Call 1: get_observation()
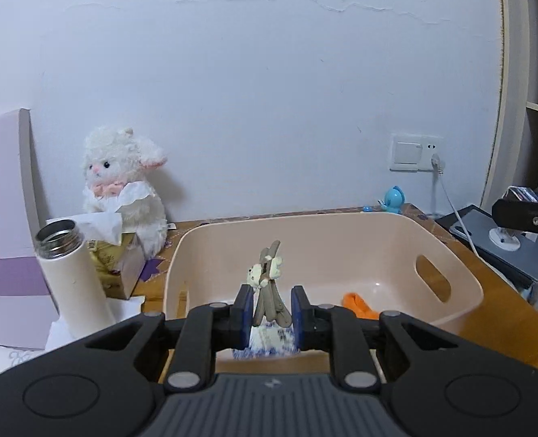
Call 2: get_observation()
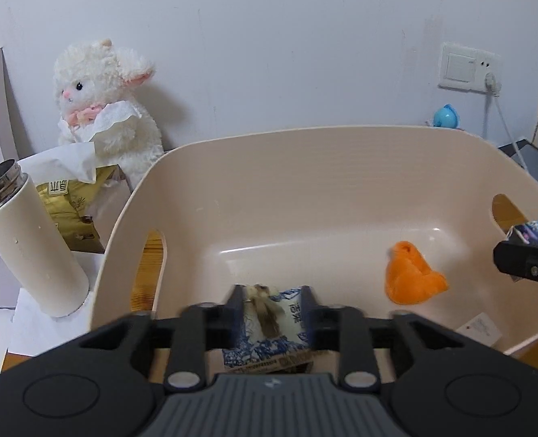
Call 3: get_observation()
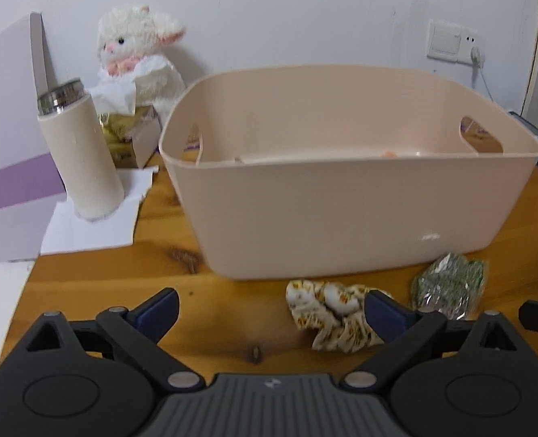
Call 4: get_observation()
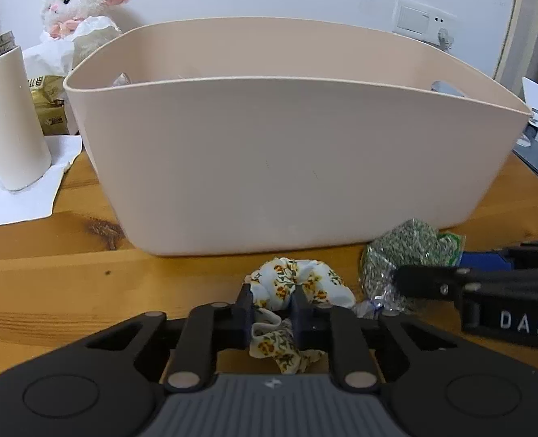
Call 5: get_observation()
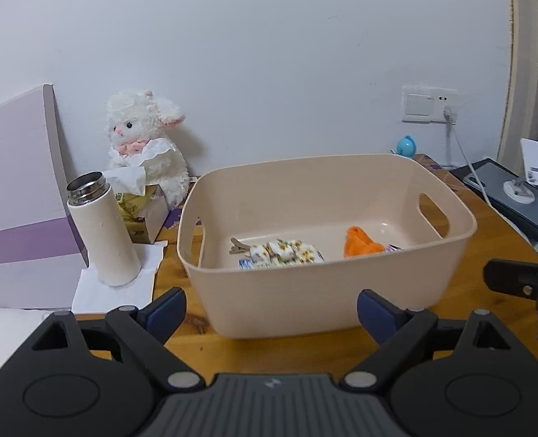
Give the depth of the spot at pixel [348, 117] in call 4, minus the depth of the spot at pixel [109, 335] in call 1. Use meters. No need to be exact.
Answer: 0.04 m.
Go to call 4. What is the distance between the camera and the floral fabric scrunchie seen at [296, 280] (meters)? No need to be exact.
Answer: 0.15 m.
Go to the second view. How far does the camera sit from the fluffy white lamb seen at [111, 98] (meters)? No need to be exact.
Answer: 0.33 m.
